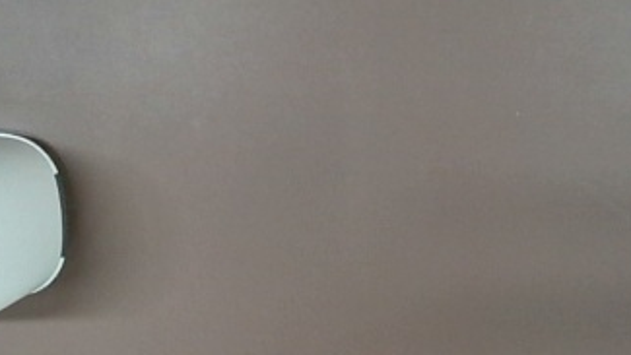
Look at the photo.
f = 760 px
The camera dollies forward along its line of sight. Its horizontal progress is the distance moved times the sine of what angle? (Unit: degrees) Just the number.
6
